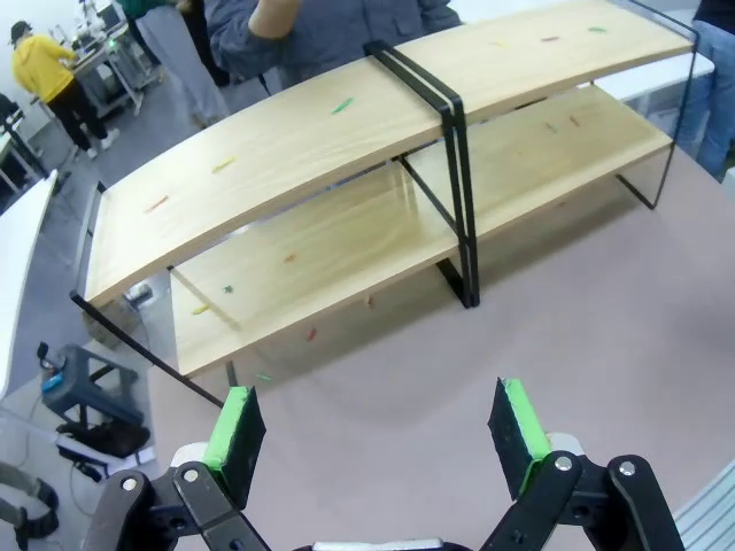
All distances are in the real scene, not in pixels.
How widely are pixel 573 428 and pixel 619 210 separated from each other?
1.326 feet

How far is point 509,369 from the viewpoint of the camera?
56.1cm

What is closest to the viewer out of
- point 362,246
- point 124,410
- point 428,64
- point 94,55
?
point 428,64

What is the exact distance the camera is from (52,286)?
2422mm

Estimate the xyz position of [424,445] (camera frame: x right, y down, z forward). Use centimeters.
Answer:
(7.6, 22.2, 53.3)

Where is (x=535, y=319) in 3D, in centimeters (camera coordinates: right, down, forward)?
(25.0, 5.6, 59.0)

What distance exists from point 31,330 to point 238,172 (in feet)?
9.517

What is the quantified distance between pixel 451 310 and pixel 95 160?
4111 mm

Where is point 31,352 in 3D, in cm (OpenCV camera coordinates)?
(-222.9, 46.9, 209.5)

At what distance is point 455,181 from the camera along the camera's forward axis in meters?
0.415

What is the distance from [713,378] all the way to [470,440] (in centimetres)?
38.7

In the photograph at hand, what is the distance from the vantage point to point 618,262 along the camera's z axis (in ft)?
1.969

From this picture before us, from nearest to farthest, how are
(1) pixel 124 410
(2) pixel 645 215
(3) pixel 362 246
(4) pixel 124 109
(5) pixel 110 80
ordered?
(3) pixel 362 246, (2) pixel 645 215, (1) pixel 124 410, (5) pixel 110 80, (4) pixel 124 109

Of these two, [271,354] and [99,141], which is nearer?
[271,354]

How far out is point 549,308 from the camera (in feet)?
1.948

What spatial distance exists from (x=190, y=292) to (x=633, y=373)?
2.143 feet

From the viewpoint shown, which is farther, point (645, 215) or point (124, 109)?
point (124, 109)

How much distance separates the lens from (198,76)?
228.3 cm

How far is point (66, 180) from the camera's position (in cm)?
336.9

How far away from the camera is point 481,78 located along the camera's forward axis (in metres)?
0.388

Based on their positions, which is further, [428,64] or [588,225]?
[588,225]

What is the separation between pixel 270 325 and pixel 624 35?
59.4 centimetres

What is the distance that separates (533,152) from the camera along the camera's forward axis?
1.842 feet
